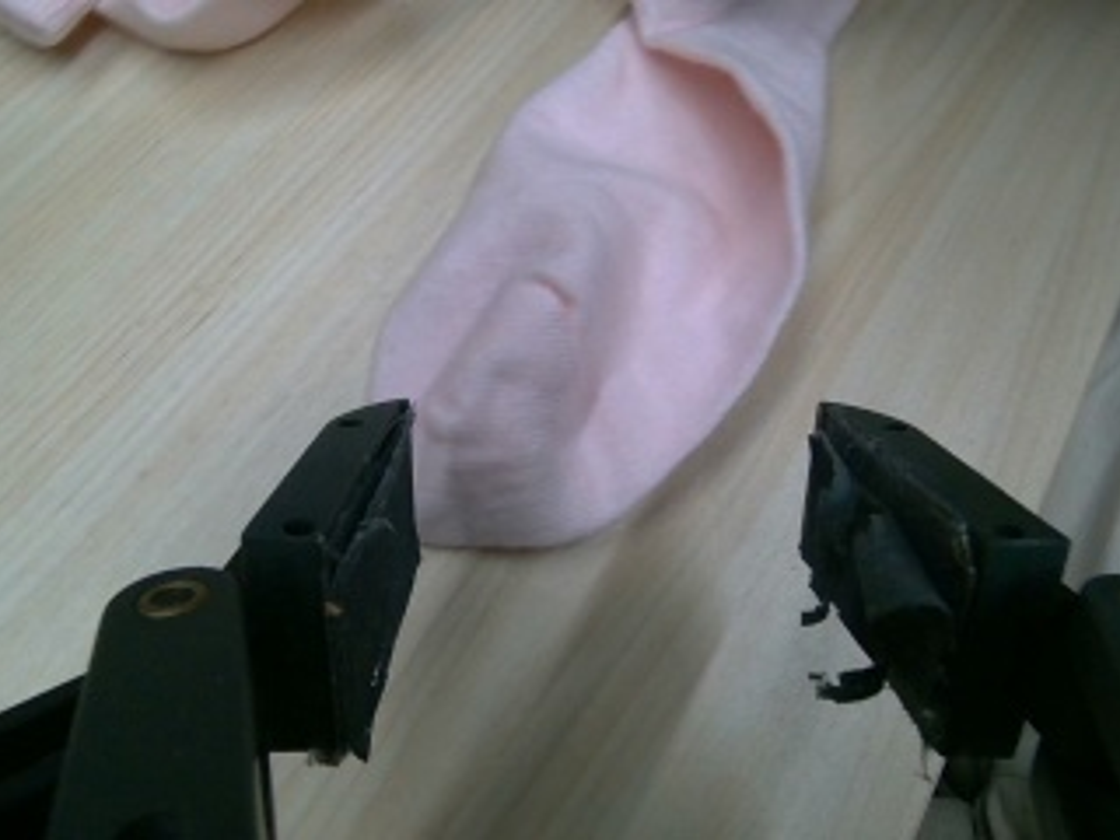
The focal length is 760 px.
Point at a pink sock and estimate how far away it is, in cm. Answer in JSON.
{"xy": [589, 313], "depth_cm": 12.9}
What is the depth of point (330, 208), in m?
0.147
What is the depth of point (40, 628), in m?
0.116
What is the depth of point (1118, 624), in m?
0.061
